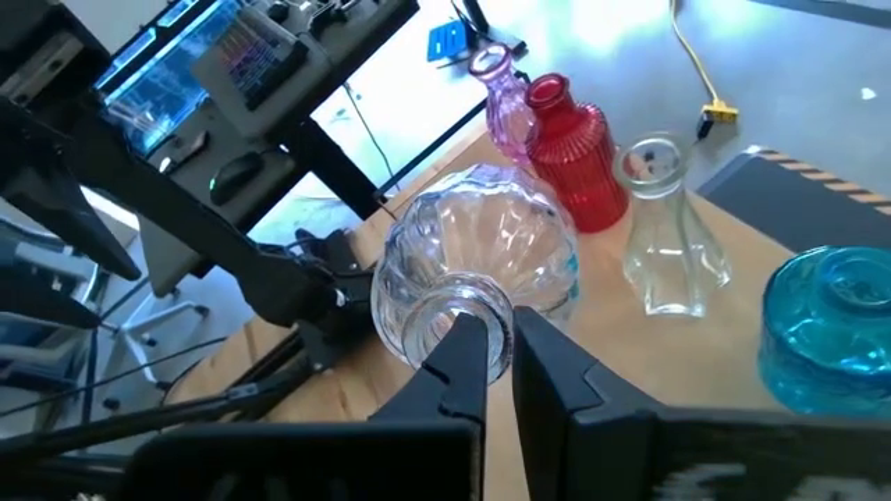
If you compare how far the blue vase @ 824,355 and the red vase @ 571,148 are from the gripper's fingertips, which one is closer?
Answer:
the blue vase
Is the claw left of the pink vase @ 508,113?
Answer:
yes
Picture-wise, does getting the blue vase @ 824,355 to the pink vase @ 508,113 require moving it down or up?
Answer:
up
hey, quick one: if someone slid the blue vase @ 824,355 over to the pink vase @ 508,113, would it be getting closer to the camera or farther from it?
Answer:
farther
